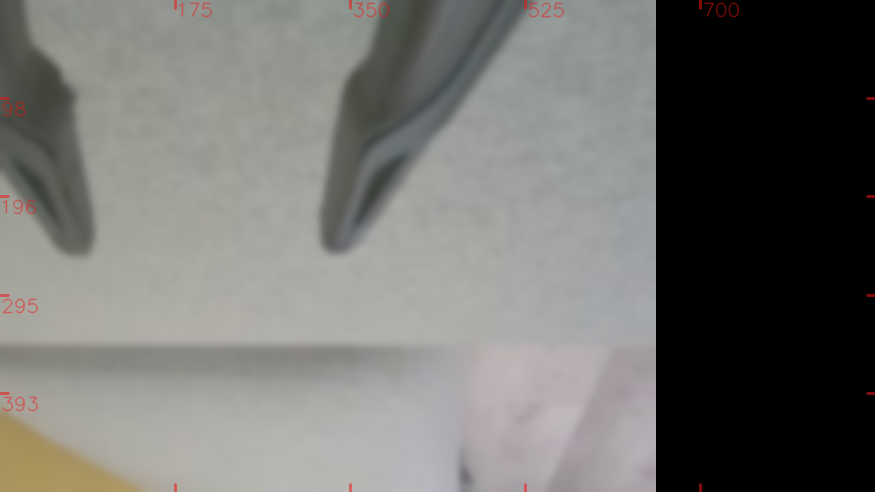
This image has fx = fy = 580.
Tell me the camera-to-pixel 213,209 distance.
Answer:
21.5 centimeters
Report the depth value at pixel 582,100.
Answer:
17.1 centimeters
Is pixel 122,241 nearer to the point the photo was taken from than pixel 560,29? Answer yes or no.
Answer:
no
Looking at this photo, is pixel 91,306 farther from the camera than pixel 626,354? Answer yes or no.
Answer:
no
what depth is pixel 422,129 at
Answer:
8.1 centimeters
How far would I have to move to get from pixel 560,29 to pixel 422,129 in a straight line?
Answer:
9.0 centimeters
